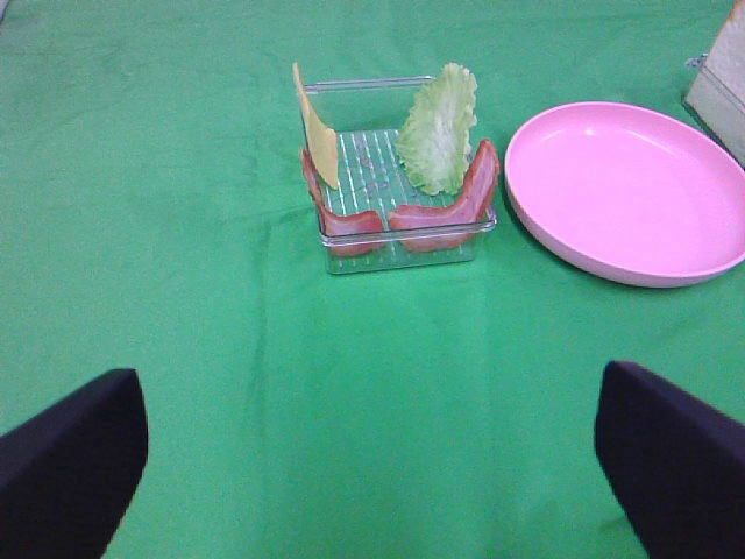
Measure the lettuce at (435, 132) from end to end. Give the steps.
Real size: about 11.0 cm
Opposite edges: (425, 193), (448, 63)
Size in the image = sqrt((448 - 425)^2 + (193 - 63)^2) = 132 px
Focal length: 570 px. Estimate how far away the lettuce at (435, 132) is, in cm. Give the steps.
Distance from the camera = focal length * real size / size in the image = 570 * 11.0 / 132 = 47.5 cm
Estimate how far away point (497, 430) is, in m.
0.376
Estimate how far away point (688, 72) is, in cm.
65.2
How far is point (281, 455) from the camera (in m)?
0.358
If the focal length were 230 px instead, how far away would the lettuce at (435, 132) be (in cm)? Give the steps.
Distance from the camera = focal length * real size / size in the image = 230 * 11.0 / 132 = 19.2 cm
